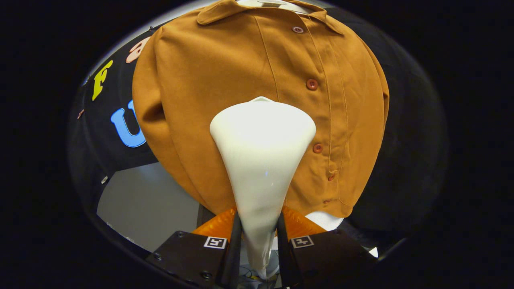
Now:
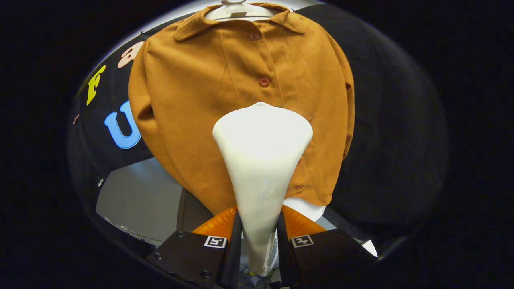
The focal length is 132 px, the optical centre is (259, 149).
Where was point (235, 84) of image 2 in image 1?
[277, 83]
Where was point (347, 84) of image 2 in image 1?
[384, 94]
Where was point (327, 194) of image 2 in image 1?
[350, 206]
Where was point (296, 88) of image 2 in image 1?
[343, 95]
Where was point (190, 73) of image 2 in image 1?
[218, 63]
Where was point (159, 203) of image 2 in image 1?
[172, 217]
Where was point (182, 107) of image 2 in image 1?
[205, 107]
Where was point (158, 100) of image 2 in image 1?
[171, 94]
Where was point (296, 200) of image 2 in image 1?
[319, 213]
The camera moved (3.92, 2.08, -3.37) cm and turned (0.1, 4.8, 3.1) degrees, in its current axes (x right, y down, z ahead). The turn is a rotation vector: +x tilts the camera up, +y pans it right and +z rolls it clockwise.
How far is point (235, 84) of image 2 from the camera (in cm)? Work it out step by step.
Match in image 1: (277, 83)
Lens distortion: too large to triangulate
Depth ~ 16.3 cm
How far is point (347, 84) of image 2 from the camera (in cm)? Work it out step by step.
Match in image 1: (384, 94)
Lens distortion: too large to triangulate
Depth ~ 19.2 cm
